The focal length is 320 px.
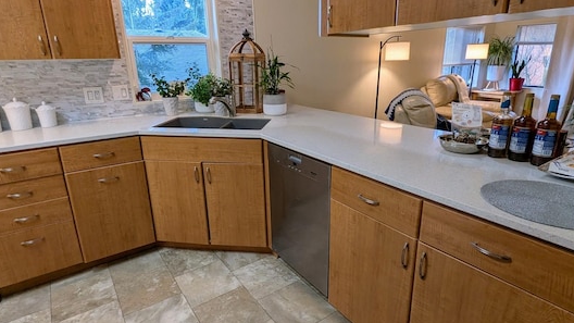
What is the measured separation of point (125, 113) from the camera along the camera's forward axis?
2525 mm

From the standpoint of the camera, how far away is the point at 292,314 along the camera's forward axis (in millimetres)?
1753

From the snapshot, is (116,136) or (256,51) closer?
(116,136)

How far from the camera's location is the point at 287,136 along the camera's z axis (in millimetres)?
1868

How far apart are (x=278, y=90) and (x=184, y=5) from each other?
3.52ft

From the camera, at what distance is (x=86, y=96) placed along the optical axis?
7.74ft

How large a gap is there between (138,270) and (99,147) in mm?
864

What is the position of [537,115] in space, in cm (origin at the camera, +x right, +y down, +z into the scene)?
(273, -50, 342)

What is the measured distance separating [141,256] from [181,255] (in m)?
0.28

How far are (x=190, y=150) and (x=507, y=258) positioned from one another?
5.75ft

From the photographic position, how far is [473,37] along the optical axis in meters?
5.71

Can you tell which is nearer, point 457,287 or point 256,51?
point 457,287

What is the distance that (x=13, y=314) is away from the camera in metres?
1.80

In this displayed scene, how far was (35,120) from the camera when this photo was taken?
2.23 meters

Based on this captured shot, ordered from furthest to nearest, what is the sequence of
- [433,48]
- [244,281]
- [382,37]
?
1. [433,48]
2. [382,37]
3. [244,281]

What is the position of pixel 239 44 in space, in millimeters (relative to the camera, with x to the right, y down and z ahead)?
(-375, -931, 2496)

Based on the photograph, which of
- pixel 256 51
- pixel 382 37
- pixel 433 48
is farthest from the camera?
pixel 433 48

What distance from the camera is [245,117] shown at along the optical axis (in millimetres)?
2503

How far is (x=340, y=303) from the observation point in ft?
5.31

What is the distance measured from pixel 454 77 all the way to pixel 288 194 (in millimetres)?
4433

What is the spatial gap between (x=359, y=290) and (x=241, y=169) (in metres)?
1.02

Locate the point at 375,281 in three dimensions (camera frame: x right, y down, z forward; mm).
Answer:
(387, 522, 1381)
